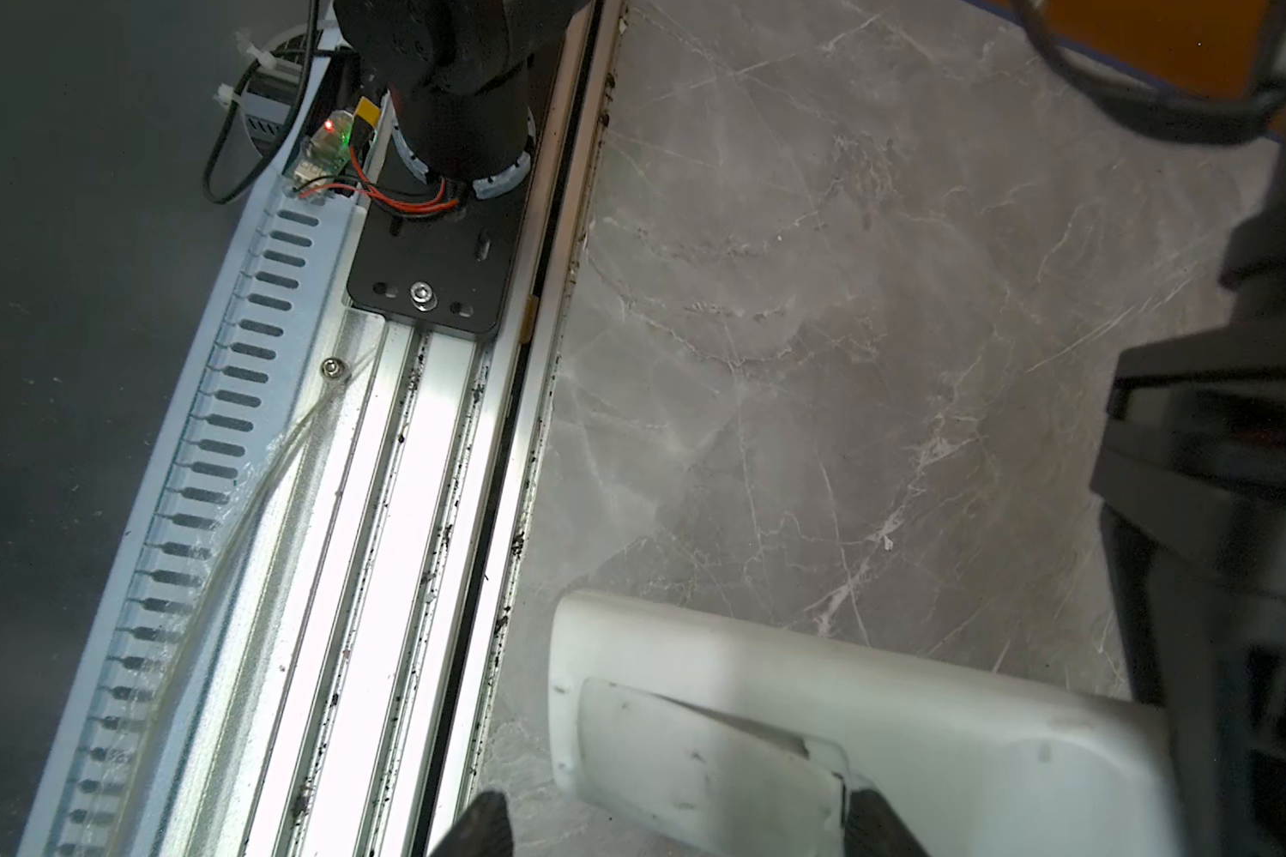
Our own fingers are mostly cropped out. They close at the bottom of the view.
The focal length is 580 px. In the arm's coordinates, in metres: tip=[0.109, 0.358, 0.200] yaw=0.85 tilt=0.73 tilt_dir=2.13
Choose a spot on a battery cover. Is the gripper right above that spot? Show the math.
Battery cover: pixel (687, 775)
Where the gripper would land: (648, 780)
Offset right in the picture ≈ 0.007 m
Offset up in the picture ≈ 0.001 m
Picture right, in the arm's axes = (cos(yaw), sin(yaw)) = (cos(0.85), sin(0.85)) = (0.660, 0.751)
Picture up, in the arm's axes = (-sin(yaw), cos(yaw)) = (-0.751, 0.660)
Move = offset right × picture right + offset up × picture up = 0.007 × (0.660, 0.751) + 0.001 × (-0.751, 0.660) = (0.004, 0.006) m
Target = tip + move = (0.109, 0.358) + (0.004, 0.006) = (0.113, 0.364) m
Length of the move = √(0.004² + 0.006²) = 0.007 m
Lined up (within 0.02 m)? 0.007 < 0.02, so yes
